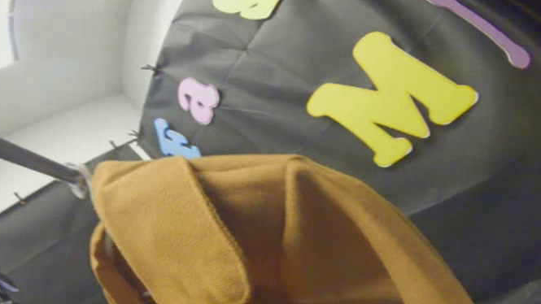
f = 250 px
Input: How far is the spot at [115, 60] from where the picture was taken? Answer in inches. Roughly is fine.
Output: The camera is 55 inches from the spot at [115, 60].
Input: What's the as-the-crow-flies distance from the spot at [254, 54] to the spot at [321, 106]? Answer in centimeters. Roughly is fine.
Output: Estimated: 24 centimeters.
